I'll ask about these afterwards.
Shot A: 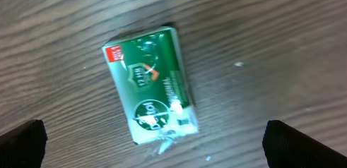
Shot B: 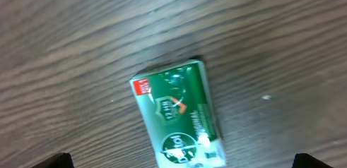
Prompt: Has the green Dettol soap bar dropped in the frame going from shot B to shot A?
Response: No.

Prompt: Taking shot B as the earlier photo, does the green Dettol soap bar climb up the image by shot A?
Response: Yes.

